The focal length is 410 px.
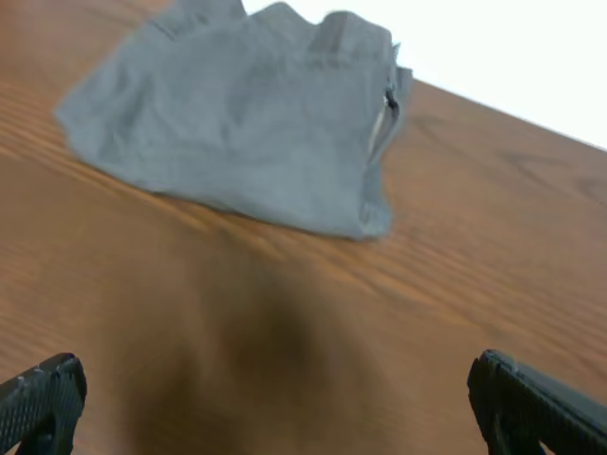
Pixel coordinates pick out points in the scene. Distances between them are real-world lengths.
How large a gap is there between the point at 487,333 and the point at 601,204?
26.8 cm

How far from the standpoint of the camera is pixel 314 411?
0.816 feet

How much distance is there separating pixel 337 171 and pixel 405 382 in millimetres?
154

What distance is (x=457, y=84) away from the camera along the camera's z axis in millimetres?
539

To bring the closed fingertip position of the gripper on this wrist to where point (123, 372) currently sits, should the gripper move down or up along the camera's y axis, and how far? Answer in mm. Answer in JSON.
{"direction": "down", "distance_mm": 50}

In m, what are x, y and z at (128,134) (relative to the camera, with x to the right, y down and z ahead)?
(-0.135, -0.072, 0.308)

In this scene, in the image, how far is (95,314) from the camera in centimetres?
24.7

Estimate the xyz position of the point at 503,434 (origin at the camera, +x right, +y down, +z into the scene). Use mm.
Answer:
(41, 43, 86)

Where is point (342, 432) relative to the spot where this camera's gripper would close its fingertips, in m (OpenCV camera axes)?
(0.029, 0.089, 0.151)

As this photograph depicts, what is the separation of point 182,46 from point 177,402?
289mm

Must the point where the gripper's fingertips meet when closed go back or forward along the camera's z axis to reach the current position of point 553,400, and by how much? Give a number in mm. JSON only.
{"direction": "back", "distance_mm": 23}

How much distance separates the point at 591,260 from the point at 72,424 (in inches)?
18.03

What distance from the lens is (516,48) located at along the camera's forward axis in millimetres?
494

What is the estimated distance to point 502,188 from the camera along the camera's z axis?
442 millimetres

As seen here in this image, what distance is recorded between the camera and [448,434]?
0.263m

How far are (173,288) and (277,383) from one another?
3.62 inches

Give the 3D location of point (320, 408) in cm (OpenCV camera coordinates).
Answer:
(1.0, 11.1, 25.1)

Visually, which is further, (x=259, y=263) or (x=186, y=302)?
(x=259, y=263)

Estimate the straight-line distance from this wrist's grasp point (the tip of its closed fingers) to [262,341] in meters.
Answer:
0.178

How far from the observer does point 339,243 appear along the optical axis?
0.335 metres

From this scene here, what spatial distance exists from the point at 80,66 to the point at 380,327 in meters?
0.367

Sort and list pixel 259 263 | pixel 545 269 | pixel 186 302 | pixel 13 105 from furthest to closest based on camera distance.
1. pixel 545 269
2. pixel 13 105
3. pixel 259 263
4. pixel 186 302

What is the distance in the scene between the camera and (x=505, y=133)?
51.7cm

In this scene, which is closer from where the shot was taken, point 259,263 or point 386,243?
point 259,263

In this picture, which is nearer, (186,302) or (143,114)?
(186,302)

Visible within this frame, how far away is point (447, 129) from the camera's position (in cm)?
48.6

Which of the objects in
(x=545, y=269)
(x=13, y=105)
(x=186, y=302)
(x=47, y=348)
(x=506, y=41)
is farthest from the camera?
(x=506, y=41)
